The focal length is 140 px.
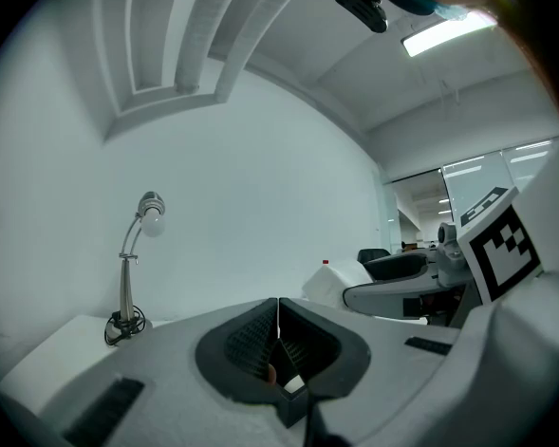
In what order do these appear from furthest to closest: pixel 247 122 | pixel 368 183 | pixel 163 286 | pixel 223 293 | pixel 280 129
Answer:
pixel 368 183
pixel 280 129
pixel 247 122
pixel 223 293
pixel 163 286

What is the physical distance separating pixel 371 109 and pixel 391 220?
6.733 ft

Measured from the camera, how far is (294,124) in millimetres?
971

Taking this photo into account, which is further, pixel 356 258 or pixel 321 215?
pixel 356 258

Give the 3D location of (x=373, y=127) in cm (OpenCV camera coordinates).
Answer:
(194.8, -200.5, 236.9)

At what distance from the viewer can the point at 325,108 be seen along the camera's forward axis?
1653 millimetres

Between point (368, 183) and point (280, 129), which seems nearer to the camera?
point (280, 129)

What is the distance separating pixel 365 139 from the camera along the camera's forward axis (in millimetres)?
2324

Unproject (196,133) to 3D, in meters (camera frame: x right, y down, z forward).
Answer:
(-0.397, -0.442, 0.575)

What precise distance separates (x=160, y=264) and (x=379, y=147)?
3.477 meters

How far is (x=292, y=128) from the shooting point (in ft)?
3.114

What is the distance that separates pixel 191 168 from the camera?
1.791 feet

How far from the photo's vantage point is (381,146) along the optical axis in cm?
229.7

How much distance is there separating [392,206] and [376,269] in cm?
244.6

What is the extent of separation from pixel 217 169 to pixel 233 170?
7.8cm

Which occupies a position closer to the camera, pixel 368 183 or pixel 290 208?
pixel 290 208

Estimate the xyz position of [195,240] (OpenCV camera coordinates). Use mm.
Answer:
(-332, 66, 519)

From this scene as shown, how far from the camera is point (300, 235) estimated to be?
820mm

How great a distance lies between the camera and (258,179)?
72.3 centimetres

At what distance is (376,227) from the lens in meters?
1.519

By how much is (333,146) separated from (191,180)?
1.253 metres

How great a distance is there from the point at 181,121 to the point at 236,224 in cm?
59.4

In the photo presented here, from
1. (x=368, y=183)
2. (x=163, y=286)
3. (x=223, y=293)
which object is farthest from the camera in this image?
(x=368, y=183)
